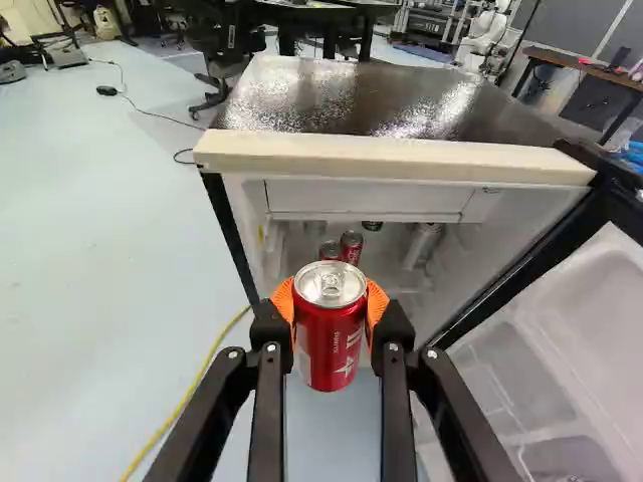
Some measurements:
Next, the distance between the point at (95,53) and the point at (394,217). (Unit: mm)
roughly 5132 millimetres
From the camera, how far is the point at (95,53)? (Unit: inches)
Its depth is about 124.5 inches.
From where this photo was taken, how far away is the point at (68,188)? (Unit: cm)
I'd say 133.3 centimetres.
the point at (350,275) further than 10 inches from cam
Nope
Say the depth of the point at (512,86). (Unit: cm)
That's 249.8 centimetres.
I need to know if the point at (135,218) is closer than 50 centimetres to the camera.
Nope
